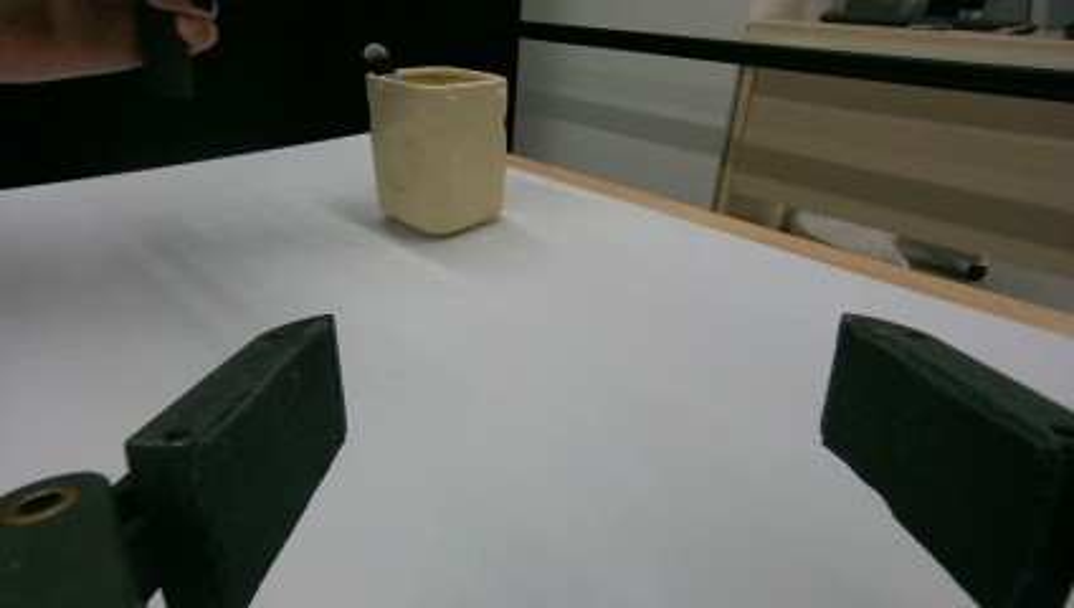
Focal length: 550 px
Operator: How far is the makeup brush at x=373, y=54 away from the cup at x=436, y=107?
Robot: 8.5 cm
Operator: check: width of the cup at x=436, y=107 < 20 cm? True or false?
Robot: True
